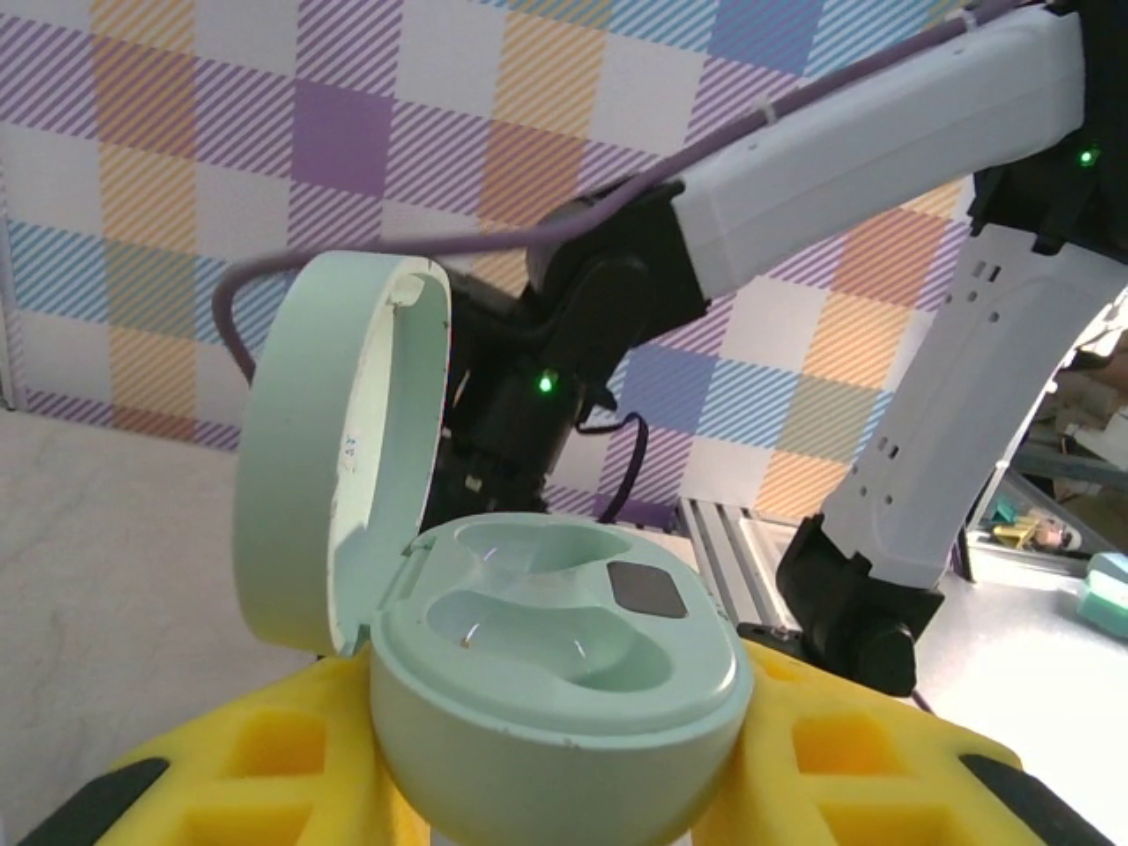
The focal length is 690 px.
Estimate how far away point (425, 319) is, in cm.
9.5
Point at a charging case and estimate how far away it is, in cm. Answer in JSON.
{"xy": [547, 718], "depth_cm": 5.6}
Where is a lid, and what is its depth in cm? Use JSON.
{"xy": [349, 378], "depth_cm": 6.4}
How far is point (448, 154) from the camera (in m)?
0.633
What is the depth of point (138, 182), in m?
0.643
